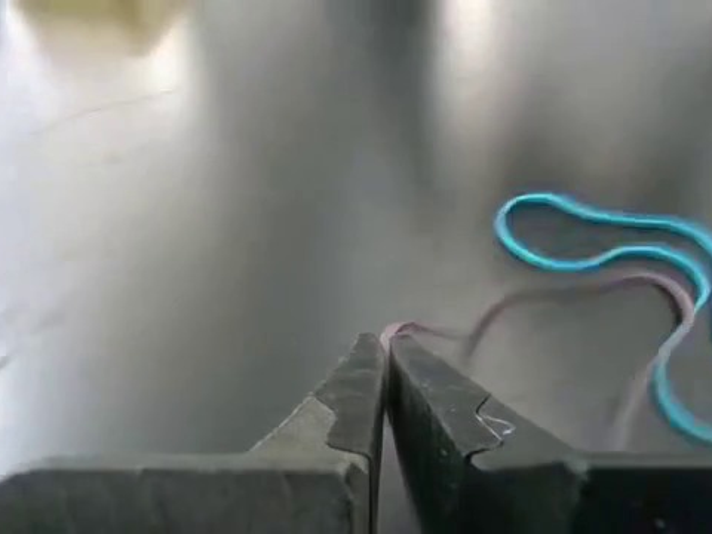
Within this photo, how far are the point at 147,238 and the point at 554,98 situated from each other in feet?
0.718

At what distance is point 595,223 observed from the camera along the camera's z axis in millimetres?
207

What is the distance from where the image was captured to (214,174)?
0.830ft

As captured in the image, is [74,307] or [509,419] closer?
[509,419]

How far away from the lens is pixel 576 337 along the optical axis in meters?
0.181

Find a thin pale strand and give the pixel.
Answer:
(681,298)

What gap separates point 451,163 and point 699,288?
114mm

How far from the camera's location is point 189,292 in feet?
0.702

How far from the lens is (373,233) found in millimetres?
219

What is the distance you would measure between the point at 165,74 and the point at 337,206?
0.562 feet

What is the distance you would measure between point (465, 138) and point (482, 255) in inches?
2.81

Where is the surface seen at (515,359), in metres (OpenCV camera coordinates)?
(0.059, 0.034, 0.179)

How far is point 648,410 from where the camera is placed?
16.4cm

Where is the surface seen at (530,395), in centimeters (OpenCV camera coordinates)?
(6.2, 4.6, 17.2)

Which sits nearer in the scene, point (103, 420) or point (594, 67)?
point (103, 420)

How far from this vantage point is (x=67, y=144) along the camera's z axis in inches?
11.19

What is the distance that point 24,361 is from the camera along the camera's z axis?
0.205 m

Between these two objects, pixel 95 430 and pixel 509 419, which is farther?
pixel 95 430
